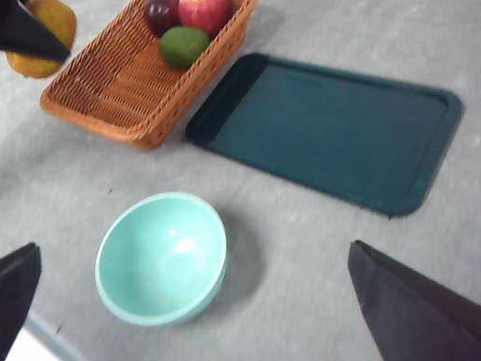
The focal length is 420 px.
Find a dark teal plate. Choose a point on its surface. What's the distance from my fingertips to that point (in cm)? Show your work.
Where the fingertips would meet: pixel (197, 255), depth ≈ 12.3 cm
Dark teal plate: pixel (327, 131), depth ≈ 45.3 cm
Forward = object depth - fingertip depth = 45.3 - 12.3 = 33.0 cm
Right of the fingertips ≈ 14.2 cm
Down from the fingertips ≈ -5.4 cm
Distance = √(forward² + right² + down²) = √(33.0² + 14.2² + (-5.4)²) = 36.3 cm
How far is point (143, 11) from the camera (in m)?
0.60
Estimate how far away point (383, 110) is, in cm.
44.9
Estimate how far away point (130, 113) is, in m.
0.55
